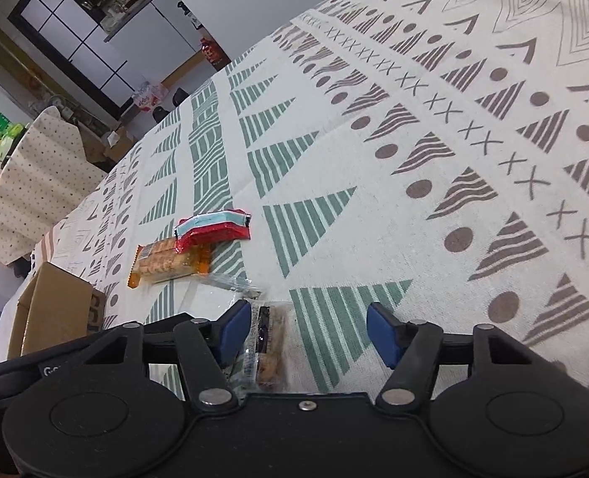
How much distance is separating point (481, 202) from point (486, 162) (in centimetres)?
3.1

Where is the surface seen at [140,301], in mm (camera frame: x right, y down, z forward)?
(-161, 66, 294)

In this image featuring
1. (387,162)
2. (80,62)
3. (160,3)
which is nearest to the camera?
(387,162)

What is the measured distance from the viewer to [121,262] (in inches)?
13.82

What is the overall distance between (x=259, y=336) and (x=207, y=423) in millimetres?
126

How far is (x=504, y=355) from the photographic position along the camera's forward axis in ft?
0.229

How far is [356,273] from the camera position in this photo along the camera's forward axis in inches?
7.20

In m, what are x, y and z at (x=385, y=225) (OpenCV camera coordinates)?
(0.057, -0.009, 0.189)

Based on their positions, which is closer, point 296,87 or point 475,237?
point 475,237

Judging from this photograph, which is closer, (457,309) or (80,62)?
(457,309)

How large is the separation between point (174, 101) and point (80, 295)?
1840mm

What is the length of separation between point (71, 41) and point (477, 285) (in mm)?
3583

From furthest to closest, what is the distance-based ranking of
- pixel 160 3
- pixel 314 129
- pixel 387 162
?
pixel 160 3, pixel 314 129, pixel 387 162

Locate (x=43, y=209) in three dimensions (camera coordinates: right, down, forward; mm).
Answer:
(-774, -84, 727)

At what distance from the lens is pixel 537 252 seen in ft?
0.407

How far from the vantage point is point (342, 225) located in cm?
20.7

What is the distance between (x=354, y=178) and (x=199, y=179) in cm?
20.5

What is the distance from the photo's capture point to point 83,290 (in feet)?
1.018

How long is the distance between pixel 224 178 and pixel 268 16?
1.298m

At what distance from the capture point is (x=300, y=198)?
241 mm

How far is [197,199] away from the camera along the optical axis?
0.333 meters

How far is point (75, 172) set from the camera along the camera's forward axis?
0.805 meters

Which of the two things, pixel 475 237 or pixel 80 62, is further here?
pixel 80 62
